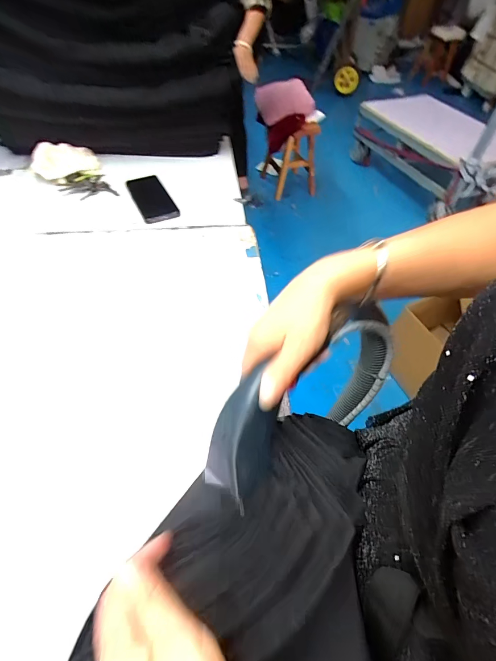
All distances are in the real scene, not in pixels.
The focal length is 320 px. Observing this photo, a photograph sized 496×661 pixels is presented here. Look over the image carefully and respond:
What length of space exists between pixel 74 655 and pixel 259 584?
167 mm

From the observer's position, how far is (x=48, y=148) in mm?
738

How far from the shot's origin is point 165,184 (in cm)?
91.6

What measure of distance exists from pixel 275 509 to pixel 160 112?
0.825m

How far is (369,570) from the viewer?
243mm

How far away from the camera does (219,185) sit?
3.136ft

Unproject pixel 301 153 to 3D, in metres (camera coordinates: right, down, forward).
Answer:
(0.378, -1.246, 2.269)

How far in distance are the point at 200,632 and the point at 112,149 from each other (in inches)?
37.65

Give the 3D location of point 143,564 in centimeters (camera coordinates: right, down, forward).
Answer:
(-7.2, 16.0, 22.1)

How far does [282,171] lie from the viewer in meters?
2.314

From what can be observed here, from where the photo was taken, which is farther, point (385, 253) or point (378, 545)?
point (385, 253)

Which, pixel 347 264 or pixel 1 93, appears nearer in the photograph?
pixel 347 264

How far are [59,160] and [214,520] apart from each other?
843mm

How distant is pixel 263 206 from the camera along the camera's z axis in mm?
2422

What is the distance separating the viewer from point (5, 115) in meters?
0.710

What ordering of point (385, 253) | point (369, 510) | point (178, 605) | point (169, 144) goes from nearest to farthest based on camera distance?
point (178, 605), point (369, 510), point (385, 253), point (169, 144)

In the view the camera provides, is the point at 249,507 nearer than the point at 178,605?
No

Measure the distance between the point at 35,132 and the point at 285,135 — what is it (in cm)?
174.8

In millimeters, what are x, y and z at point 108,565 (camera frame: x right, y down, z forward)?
(-224, 377, 517)

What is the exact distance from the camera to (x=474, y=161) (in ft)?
6.246

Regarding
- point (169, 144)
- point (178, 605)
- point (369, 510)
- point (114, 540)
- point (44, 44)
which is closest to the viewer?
point (178, 605)

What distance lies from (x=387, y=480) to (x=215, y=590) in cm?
16.1

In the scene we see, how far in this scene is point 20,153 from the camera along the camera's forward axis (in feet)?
2.633
